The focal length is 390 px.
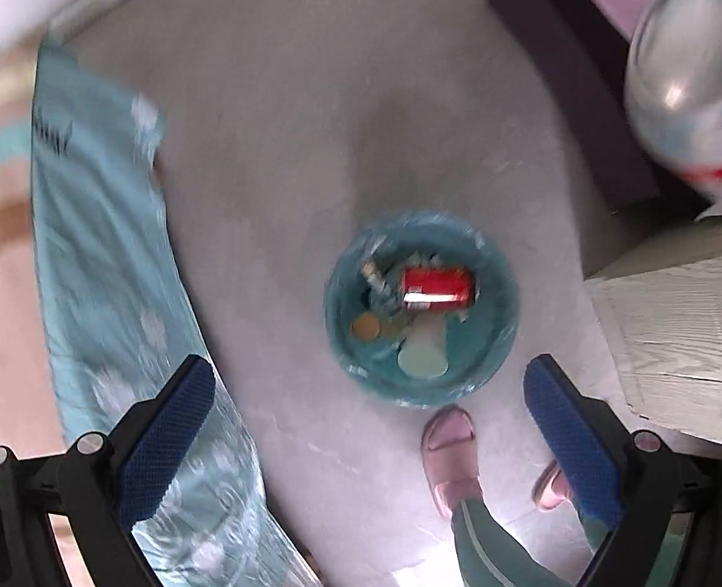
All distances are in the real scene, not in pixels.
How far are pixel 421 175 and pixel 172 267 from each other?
50.2 cm

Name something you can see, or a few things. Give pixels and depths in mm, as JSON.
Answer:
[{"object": "bin", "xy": [361, 361], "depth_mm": 492}]

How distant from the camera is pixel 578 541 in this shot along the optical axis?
692 millimetres

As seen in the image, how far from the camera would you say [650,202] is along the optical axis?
61.5cm

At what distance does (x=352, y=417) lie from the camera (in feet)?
2.33

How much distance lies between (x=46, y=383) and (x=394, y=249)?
1.605 ft

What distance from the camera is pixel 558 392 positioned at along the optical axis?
0.09 meters

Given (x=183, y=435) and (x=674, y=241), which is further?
(x=674, y=241)

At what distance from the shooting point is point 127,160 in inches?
20.78

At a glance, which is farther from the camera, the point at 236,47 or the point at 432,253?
the point at 236,47

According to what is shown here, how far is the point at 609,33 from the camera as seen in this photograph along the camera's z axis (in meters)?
0.46

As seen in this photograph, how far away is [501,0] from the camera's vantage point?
2.338 feet

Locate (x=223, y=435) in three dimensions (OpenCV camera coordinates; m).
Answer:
(-0.199, 0.210, 0.515)

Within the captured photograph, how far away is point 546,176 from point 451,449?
592 millimetres

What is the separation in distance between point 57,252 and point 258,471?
1.448 feet

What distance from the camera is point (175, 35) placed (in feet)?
2.58

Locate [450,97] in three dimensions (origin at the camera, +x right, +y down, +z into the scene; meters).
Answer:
(0.198, -0.427, 0.759)

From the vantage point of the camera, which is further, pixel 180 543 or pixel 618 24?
pixel 618 24
